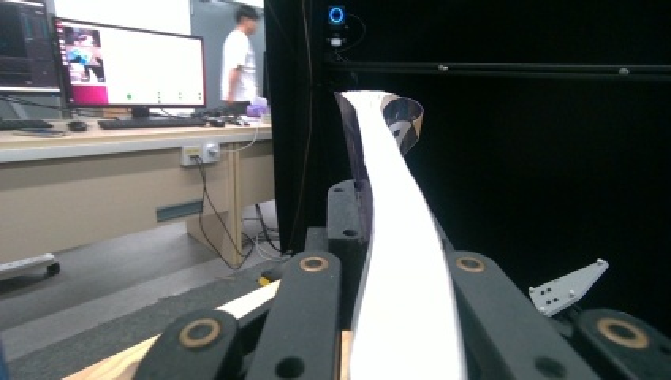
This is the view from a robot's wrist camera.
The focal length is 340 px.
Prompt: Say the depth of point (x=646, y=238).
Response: 2.9 ft

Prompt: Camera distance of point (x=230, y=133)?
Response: 5.4 ft

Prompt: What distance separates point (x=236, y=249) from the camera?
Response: 6.0 ft

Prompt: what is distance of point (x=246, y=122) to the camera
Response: 6.1 ft

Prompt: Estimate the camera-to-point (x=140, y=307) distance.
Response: 4.9 ft

